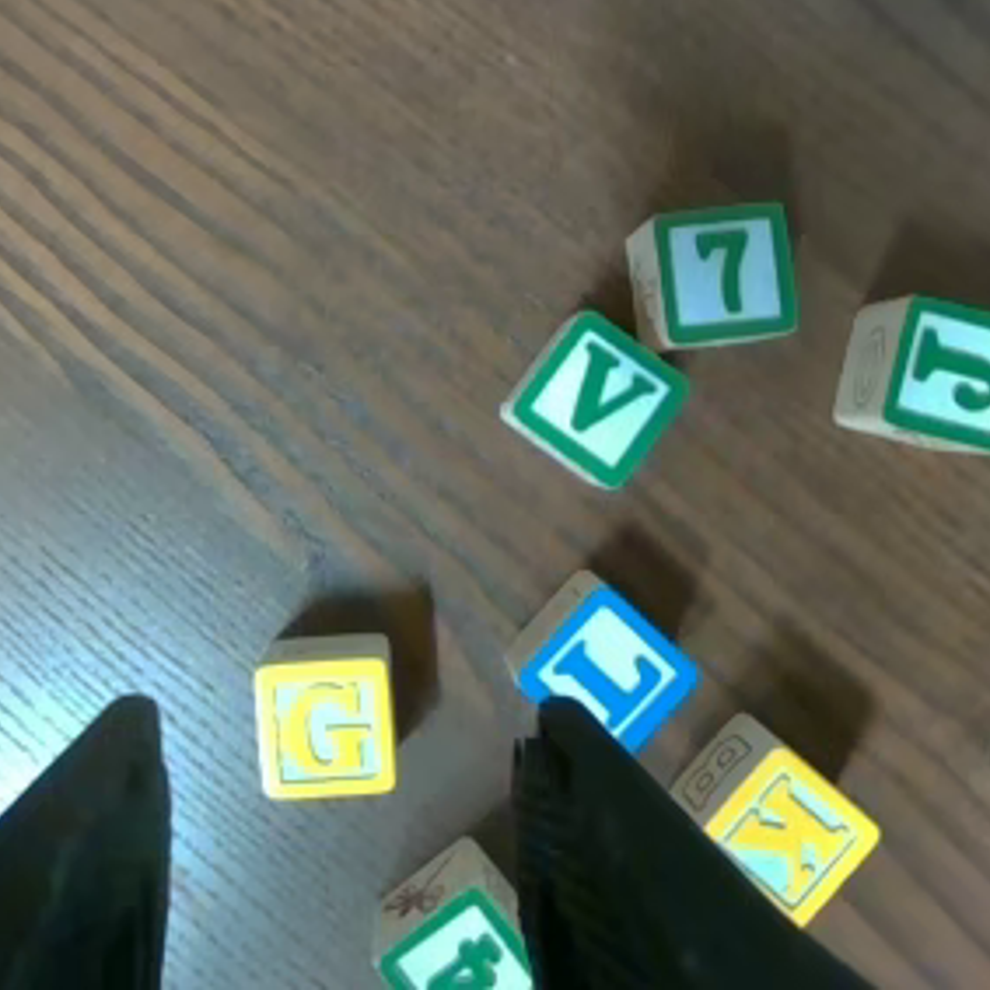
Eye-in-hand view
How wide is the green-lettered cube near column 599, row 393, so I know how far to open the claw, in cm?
3 centimeters
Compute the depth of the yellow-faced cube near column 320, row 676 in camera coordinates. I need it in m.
I'd say 0.26 meters.
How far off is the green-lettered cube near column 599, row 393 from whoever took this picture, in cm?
About 26 centimeters from the camera.
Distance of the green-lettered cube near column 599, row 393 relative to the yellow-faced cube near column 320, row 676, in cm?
roughly 9 centimeters
